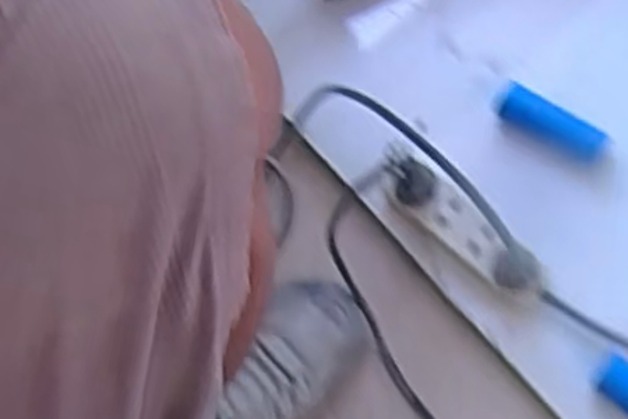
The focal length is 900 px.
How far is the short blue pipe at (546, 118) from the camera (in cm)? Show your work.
Opposite edges: (499, 96), (606, 156)
Real size ≈ 10.0 cm
Apparent size = √((606 − 499)² + (156 − 96)²) = 123 px
Distance from the camera = focal length × real size / apparent size = 900 × 10.0 / 123 = 73.2 cm
